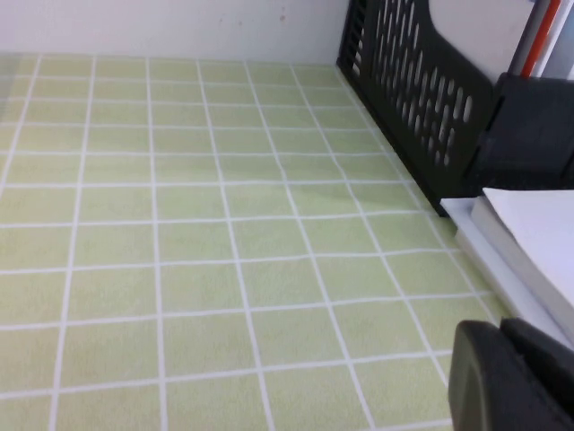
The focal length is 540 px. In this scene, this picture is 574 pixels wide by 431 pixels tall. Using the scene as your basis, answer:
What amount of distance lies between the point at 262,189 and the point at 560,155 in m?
0.218

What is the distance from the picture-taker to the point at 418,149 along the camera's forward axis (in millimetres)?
450

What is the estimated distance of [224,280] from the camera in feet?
1.098

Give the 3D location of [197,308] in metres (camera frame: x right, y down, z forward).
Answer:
(-0.052, 0.050, 0.315)

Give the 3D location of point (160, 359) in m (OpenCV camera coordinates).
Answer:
(-0.067, 0.072, 0.286)

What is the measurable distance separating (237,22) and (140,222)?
11.45 inches

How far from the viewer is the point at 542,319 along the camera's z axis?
32.2 cm

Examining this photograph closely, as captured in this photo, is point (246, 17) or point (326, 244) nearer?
point (326, 244)

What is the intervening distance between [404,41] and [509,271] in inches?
8.79

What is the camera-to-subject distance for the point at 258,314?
1.042 ft

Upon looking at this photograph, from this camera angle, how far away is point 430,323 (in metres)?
0.330

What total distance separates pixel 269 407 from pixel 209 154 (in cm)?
22.8

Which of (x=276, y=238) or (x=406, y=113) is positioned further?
(x=406, y=113)

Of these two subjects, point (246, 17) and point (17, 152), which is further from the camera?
point (246, 17)

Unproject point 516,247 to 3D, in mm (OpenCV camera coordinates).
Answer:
(144, 16, 347)

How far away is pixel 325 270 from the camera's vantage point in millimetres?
353

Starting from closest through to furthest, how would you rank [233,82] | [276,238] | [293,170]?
[276,238] < [293,170] < [233,82]

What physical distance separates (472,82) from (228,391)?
0.261m

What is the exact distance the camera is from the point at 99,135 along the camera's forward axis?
0.439 m

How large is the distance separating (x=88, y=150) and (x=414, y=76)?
0.268m

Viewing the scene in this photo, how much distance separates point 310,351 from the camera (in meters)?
0.302

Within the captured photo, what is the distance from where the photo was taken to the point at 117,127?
451 mm

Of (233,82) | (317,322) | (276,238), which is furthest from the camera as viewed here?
(233,82)
